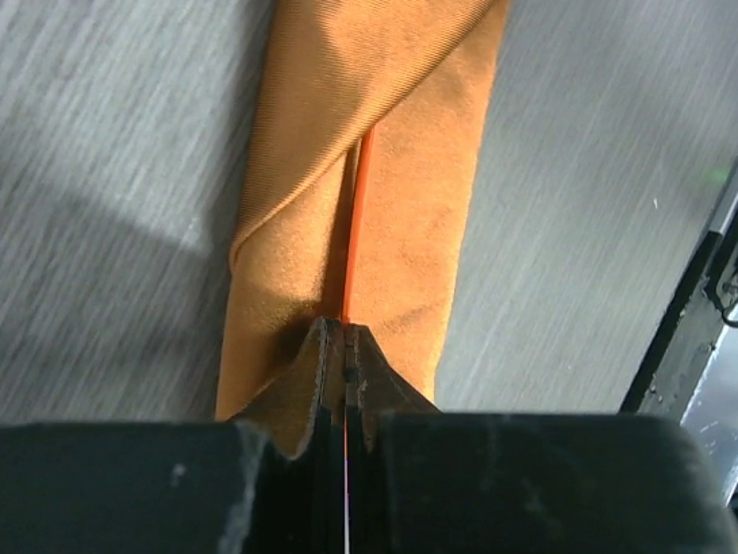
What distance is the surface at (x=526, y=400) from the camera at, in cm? 28 cm
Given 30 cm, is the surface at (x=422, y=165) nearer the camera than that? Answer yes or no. yes
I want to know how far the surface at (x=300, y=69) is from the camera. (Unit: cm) 13 cm
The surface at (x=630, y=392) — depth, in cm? 42 cm
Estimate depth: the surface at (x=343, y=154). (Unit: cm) 15 cm
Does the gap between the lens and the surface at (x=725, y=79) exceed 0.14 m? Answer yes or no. yes
